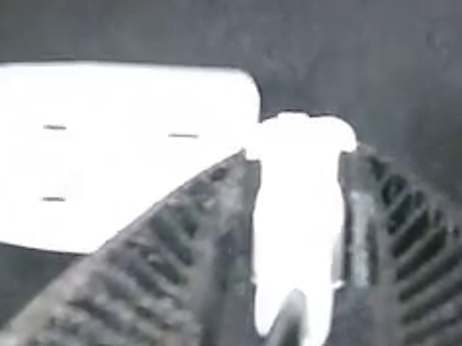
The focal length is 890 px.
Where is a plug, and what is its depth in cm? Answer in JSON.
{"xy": [298, 204], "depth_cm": 12.2}
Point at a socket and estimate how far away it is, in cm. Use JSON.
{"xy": [92, 151], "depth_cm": 14.4}
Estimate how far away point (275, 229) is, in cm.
12.0
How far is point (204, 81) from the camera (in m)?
0.144
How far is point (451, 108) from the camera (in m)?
0.158
